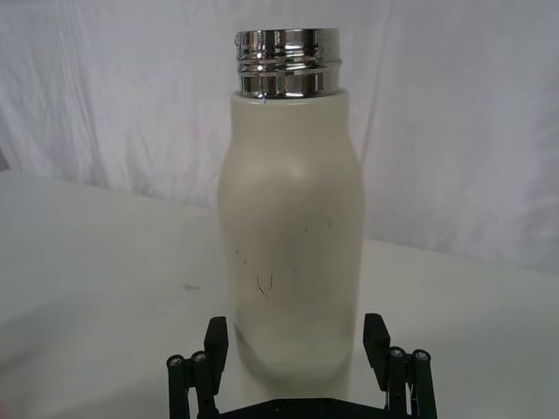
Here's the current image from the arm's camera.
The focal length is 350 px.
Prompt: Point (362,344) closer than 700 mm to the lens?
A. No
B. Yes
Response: B

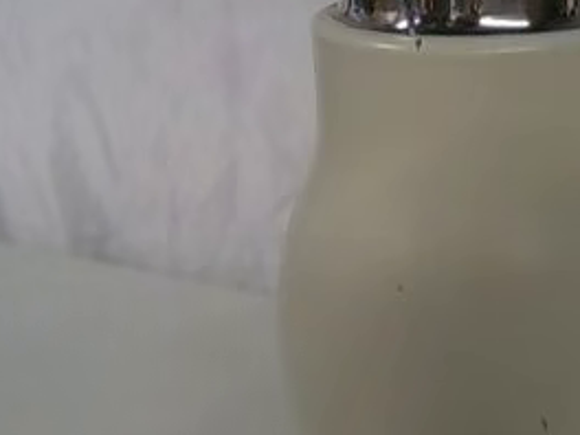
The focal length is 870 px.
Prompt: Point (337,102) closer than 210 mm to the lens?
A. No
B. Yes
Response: B

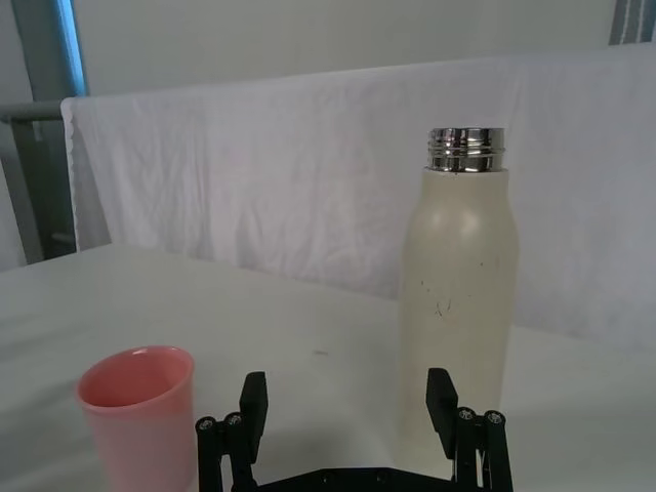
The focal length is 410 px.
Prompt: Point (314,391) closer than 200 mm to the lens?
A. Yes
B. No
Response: B

